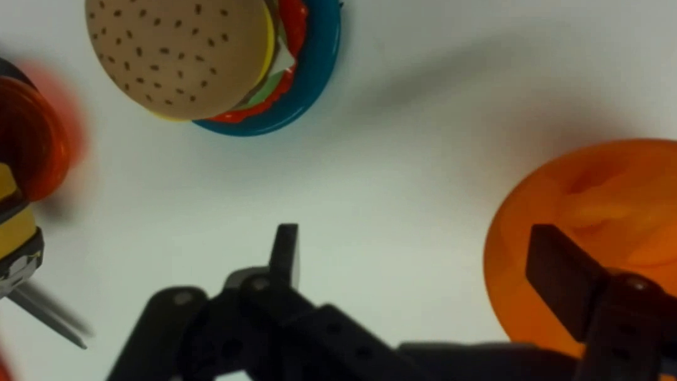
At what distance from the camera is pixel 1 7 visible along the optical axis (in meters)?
0.220

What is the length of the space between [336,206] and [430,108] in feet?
0.208

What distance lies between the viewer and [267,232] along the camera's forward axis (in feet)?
0.767

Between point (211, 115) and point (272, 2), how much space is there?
44 mm

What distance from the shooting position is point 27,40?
0.733ft

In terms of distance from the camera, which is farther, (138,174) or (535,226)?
(138,174)

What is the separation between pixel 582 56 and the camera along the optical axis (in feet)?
0.589

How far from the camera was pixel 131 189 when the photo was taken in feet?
0.789

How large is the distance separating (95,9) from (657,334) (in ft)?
0.568

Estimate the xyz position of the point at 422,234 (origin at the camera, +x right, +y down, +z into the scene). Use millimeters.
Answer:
(40, 21, 217)

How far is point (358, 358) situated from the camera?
8.5 cm

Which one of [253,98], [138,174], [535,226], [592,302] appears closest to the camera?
[592,302]

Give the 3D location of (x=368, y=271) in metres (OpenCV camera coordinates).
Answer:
(0.015, 0.040, 0.230)

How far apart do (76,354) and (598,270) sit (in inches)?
11.88

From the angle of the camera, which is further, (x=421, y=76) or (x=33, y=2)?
(x=33, y=2)

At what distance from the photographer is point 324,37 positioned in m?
0.185

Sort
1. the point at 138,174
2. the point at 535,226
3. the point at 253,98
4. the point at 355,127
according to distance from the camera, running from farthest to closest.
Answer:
the point at 138,174 → the point at 355,127 → the point at 253,98 → the point at 535,226

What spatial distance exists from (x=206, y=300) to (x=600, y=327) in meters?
0.087

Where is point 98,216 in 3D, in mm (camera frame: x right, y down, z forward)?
(-134, 14, 251)

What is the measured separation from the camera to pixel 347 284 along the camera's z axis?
0.235m

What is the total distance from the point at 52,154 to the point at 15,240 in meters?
0.045

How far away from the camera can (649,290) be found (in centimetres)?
11.8

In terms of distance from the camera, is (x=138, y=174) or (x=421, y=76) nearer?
(x=421, y=76)
